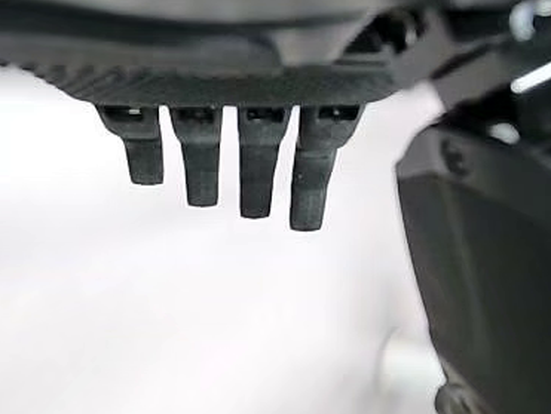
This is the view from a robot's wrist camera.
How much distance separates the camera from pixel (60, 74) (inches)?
around 2.5 inches
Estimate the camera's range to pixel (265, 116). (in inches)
around 4.8 inches
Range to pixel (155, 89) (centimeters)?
around 7.0 centimeters
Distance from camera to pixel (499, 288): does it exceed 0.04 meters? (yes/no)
yes
